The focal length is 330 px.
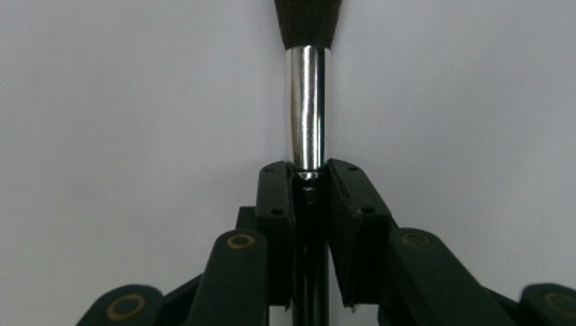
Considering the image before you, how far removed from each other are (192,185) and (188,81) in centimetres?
3.5

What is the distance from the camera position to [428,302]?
0.052 m

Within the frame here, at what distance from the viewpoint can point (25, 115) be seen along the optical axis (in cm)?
11.0

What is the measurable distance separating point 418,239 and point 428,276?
12 millimetres

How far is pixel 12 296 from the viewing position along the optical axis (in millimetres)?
112

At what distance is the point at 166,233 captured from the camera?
111mm

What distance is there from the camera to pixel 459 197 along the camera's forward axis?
0.363ft

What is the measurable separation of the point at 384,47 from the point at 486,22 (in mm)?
33

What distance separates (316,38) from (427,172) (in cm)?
5.7

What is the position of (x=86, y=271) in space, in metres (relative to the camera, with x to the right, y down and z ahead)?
(-0.071, 0.038, 0.112)

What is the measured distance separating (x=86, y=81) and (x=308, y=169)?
0.269 ft

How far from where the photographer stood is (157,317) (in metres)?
0.053

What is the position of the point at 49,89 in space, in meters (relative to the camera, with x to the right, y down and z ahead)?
(-0.082, -0.025, 0.110)

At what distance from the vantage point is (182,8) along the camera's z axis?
0.109 meters

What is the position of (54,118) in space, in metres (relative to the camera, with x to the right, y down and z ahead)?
(-0.080, -0.015, 0.110)

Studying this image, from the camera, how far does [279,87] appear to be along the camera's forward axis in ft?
0.359

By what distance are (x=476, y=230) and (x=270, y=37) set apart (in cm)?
9.3

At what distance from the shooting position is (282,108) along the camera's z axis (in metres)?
0.110
